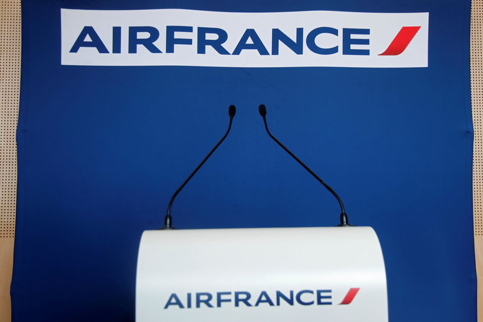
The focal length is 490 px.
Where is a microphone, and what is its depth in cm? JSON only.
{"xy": [175, 193], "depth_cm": 136.1}
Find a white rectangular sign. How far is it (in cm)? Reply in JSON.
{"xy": [244, 39], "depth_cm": 185.6}
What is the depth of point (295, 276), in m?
1.162
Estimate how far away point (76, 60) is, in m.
1.819
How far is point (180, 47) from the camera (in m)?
1.836
